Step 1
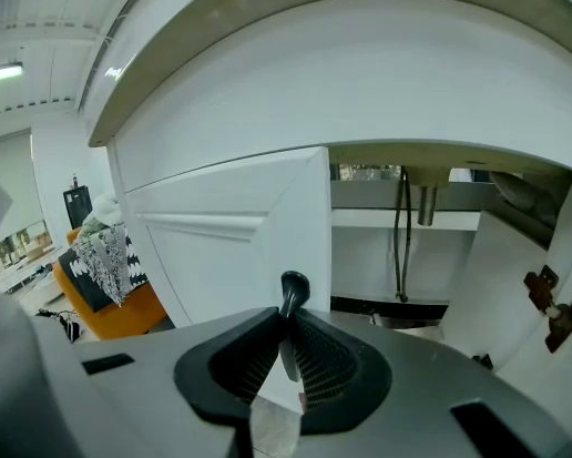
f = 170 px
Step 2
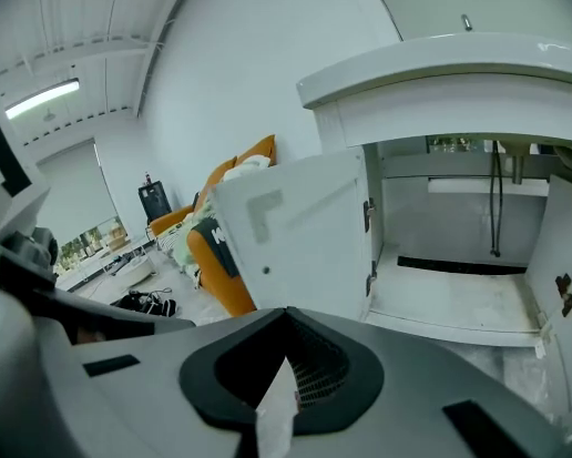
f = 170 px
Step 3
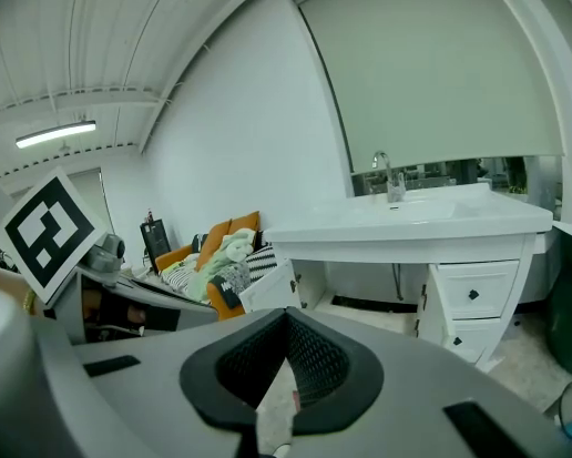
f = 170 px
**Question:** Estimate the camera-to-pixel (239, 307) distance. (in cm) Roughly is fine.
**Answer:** The depth is 97 cm.

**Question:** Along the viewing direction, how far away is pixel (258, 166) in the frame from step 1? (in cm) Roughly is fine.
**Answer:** 11 cm or so.

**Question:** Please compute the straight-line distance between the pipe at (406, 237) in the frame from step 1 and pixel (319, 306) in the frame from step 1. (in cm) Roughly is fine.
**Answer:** roughly 47 cm

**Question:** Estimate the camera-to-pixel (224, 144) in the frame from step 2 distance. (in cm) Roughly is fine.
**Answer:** It's 122 cm away.

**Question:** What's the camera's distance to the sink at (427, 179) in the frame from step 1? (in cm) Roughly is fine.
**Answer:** I'd say 24 cm.

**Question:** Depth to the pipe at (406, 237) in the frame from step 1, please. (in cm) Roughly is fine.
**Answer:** Depth: 44 cm.

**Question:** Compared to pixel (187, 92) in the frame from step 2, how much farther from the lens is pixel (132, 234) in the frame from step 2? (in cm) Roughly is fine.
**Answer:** It's 130 cm farther away.

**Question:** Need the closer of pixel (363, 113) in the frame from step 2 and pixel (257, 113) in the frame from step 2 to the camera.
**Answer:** The nearer one is pixel (363, 113) in the frame from step 2.

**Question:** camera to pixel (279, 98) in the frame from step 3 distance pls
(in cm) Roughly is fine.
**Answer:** I'd say 98 cm.

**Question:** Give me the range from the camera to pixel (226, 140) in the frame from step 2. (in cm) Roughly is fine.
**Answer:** Its depth is about 118 cm.

